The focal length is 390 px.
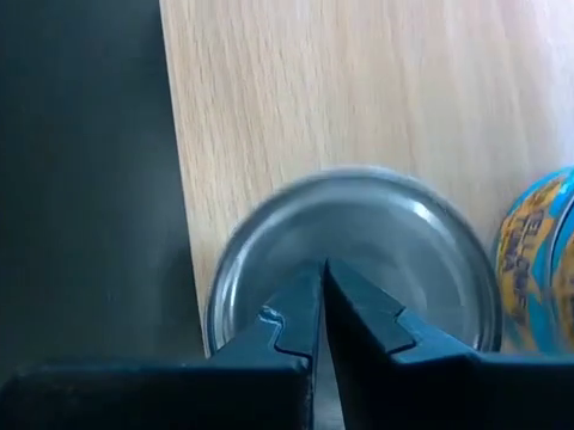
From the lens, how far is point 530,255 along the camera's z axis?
0.450 feet

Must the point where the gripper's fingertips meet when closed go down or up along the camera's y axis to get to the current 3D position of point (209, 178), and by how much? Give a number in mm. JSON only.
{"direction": "up", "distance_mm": 34}

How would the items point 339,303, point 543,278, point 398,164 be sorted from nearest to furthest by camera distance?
point 339,303 → point 543,278 → point 398,164

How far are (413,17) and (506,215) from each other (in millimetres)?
92

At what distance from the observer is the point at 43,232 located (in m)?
0.192

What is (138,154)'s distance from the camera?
0.195 meters

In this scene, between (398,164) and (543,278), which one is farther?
(398,164)

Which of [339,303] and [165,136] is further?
[165,136]

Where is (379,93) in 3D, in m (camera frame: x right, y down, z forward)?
(0.038, -0.050, 0.160)

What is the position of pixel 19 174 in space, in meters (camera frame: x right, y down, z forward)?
(-0.133, -0.020, 0.193)

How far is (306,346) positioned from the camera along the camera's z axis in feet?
0.201

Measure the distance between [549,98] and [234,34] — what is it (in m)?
0.135

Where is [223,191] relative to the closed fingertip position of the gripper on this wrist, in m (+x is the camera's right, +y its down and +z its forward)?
(-0.038, -0.028, 0.050)

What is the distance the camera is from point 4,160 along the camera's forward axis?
19.4 centimetres

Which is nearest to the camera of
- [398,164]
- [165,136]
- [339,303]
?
[339,303]

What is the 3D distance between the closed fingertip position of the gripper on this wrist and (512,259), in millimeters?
84

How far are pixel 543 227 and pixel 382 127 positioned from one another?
7.0 centimetres

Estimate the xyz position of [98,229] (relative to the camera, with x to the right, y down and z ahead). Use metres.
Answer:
(-0.093, 0.007, 0.192)

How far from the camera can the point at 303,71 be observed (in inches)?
6.33

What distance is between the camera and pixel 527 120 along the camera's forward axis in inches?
6.33

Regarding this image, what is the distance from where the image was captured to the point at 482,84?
6.32 inches

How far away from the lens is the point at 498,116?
160mm

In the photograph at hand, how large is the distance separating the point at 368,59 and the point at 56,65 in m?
0.156

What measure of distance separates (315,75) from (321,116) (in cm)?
1.7

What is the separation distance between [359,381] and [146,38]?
19.4 centimetres

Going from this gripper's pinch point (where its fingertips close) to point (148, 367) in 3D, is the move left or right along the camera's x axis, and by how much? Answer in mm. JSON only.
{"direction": "left", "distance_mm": 24}
